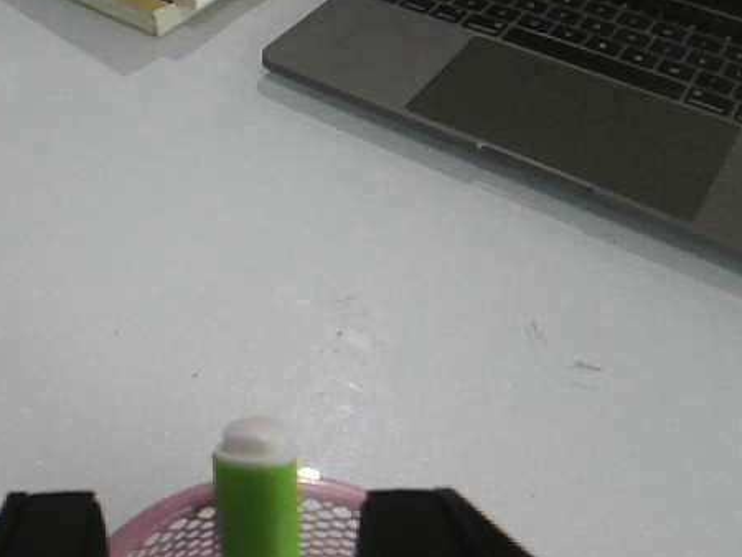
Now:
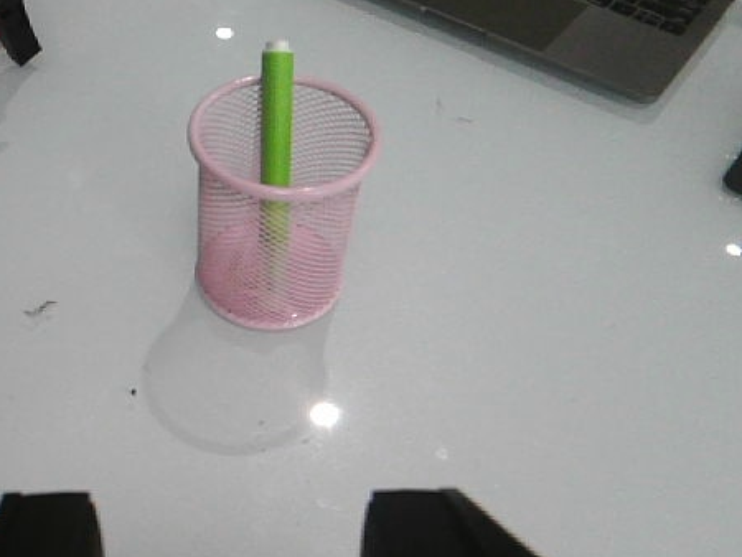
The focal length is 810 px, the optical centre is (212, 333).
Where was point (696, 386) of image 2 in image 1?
out of view
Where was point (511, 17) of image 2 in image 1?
[627, 157]
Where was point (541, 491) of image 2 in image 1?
out of view
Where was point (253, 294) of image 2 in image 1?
out of view
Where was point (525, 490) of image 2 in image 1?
out of view
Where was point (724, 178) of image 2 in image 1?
out of view
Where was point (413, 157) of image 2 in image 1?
[514, 457]
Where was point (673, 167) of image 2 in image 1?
out of view
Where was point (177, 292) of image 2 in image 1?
out of view
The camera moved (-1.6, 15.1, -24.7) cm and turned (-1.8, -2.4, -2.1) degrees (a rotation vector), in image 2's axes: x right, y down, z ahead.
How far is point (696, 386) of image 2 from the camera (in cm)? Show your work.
Same point in image 1: out of view, so can't triangulate
Depth by eye ≈ 41.4 cm
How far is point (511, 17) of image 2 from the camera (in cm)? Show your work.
Same point in image 1: (627, 157)
Lens distortion: small
With the camera's turn undone = (627, 157) rotated by (1.8, 2.4, 2.1) degrees = (681, 142)
Disparity in x = 681 - 511 = 170 px
Pixels from centre = 681 - 212 = 469 px
Depth = (focal length * move right - pixels from centre * move ahead) / disparity = (810 * (-1.6) - 469 * (-24.7)) / 170 = (-1296 - (-11584.3)) / 170 = 10288.3 / 170 = 60.5 cm
